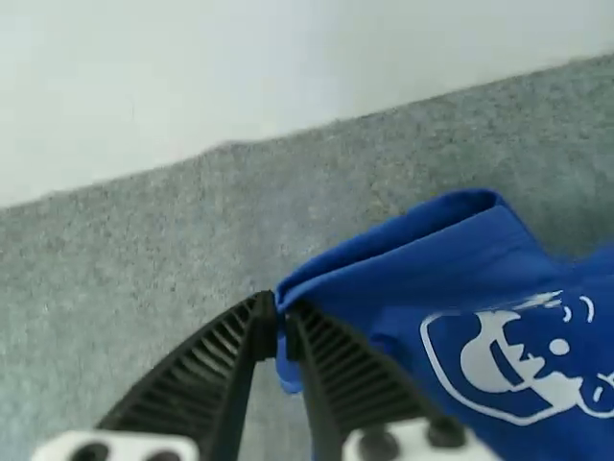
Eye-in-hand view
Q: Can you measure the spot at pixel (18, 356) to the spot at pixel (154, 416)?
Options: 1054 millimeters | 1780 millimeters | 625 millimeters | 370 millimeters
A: 370 millimeters
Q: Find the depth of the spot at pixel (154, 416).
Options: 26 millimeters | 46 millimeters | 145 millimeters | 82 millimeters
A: 82 millimeters
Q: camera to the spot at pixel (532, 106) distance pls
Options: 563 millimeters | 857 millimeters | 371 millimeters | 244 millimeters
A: 371 millimeters
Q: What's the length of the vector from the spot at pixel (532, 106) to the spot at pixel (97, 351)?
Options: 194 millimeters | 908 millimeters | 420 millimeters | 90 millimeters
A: 420 millimeters
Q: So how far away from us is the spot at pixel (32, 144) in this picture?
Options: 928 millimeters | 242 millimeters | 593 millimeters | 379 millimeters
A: 379 millimeters
